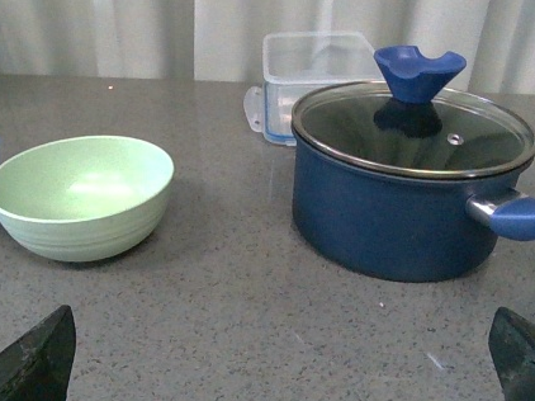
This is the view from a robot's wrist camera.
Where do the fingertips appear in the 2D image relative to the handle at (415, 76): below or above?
below

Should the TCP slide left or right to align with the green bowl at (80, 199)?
left

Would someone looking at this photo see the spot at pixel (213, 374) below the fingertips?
yes

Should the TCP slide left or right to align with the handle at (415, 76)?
right

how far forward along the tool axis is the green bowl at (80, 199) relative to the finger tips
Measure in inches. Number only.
11.4

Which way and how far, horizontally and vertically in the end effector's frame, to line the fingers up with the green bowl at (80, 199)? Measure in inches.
5.3 to the left, then 5.3 down

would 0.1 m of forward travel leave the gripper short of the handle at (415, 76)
yes

